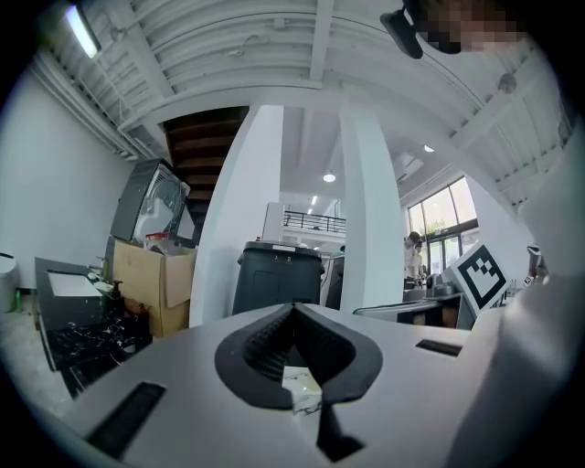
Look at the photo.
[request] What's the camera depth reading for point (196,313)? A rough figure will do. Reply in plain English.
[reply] The range from the camera to point (196,313) is 0.6 m.
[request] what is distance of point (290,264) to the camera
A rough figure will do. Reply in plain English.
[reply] Point (290,264) has a depth from the camera of 0.8 m.
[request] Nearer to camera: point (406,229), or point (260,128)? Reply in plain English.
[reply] Between point (406,229) and point (260,128), the one closer to the camera is point (260,128).
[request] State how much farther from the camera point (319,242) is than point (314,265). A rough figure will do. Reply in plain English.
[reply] The range offset of point (319,242) beyond point (314,265) is 5.5 m.
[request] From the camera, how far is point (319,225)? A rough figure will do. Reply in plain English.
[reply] Looking through the camera, point (319,225) is about 6.6 m away.
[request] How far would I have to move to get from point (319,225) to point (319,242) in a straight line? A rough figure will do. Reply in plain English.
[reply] Point (319,225) and point (319,242) are 0.9 m apart.
